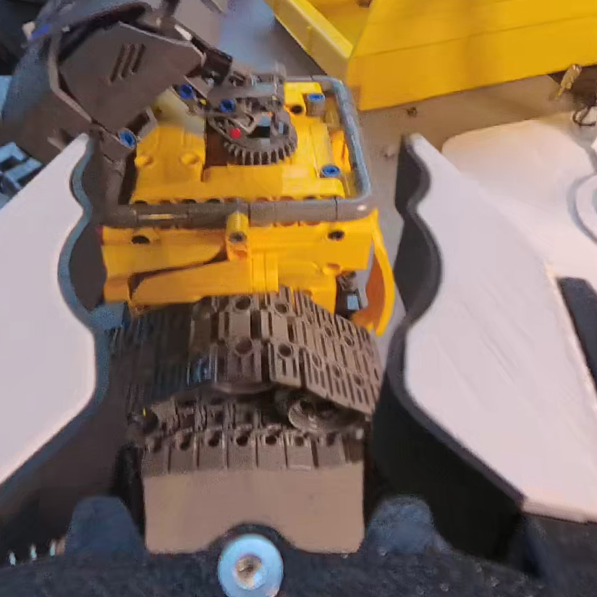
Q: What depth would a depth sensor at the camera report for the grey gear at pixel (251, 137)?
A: About 189 mm.
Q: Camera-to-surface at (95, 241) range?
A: About 102 mm.
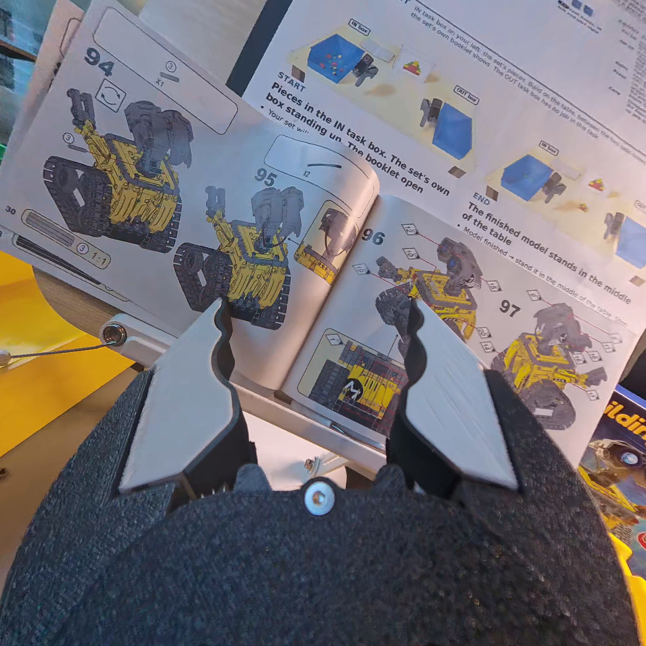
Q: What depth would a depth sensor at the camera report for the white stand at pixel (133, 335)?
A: About 137 mm.
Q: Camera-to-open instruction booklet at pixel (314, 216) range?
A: About 146 mm.
